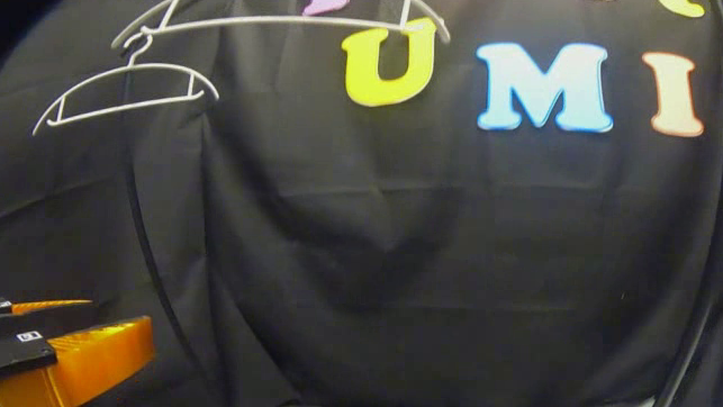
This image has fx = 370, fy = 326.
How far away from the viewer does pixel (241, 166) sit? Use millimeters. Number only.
1077
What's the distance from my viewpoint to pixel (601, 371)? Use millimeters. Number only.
815
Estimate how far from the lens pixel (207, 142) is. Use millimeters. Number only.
1121
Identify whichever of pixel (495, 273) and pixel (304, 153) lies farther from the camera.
pixel (304, 153)
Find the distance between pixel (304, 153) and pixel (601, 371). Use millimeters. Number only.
1179
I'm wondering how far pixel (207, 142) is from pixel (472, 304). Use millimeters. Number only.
1017
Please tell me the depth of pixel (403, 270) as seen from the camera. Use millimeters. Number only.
928
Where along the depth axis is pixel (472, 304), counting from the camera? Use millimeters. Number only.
877
